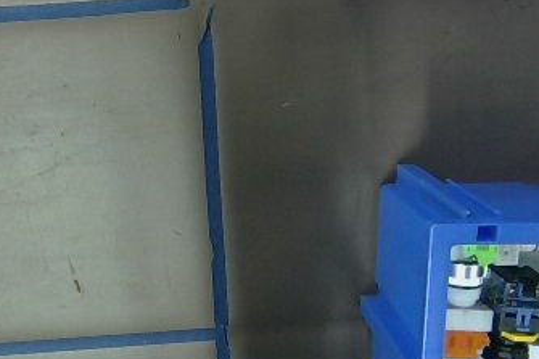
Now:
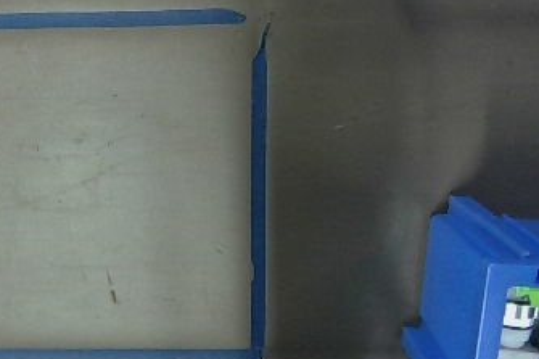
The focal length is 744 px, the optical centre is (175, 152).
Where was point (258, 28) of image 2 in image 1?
[202, 12]
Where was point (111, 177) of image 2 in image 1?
[67, 168]
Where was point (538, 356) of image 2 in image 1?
[489, 313]
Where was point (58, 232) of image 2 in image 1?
[18, 225]
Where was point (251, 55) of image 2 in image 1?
[197, 39]
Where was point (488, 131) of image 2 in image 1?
[430, 100]
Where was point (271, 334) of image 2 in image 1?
[234, 311]
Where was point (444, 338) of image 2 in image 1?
[399, 302]
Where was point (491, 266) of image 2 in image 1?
[434, 227]
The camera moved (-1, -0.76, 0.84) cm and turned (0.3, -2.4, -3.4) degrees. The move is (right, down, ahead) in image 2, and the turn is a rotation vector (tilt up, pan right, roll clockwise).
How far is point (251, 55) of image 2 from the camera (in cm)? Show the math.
Match in image 1: (197, 39)
Lens distortion: small
Corrected for the turn = (197, 39) rotated by (-0.3, 2.4, 3.4) degrees = (235, 45)
Parallax in x = 235 - 251 = -16 px
Pixels from centre = 235 - 175 = 60 px
Depth = (focal length * move right - pixels from centre * move ahead) / parallax = (744 * (-1) - 60 * 0.84) / (-16) = (-744 - 50.4) / (-16) = -794.4 / (-16) = 49.6 cm
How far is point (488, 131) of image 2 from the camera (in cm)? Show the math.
Match in image 1: (430, 100)
Lens distortion: small
Corrected for the turn = (430, 100) rotated by (-0.3, 2.4, 3.4) degrees = (468, 120)
Parallax in x = 468 - 488 = -20 px
Pixels from centre = 468 - 175 = 293 px
Depth = (focal length * move right - pixels from centre * move ahead) / parallax = (744 * (-1) - 293 * 0.84) / (-20) = (-744 - 246.12) / (-20) = -990.12 / (-20) = 49.5 cm
